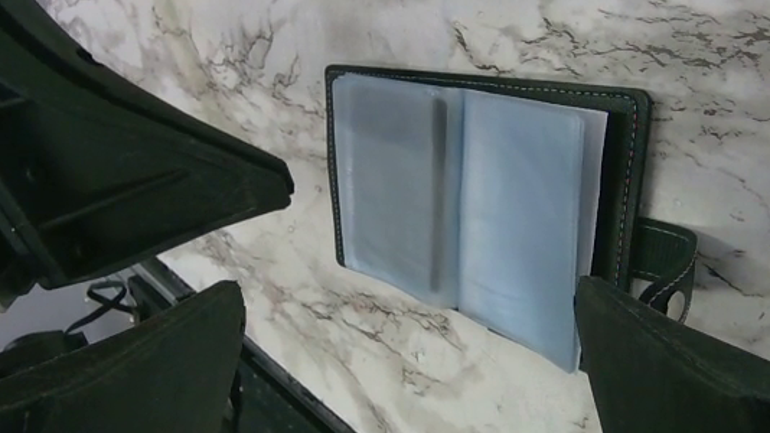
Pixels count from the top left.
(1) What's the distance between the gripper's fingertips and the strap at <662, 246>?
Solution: about 0.087 metres
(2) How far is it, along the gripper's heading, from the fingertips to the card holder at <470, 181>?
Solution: about 0.073 metres
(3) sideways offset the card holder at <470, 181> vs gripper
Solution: 0.022 metres right
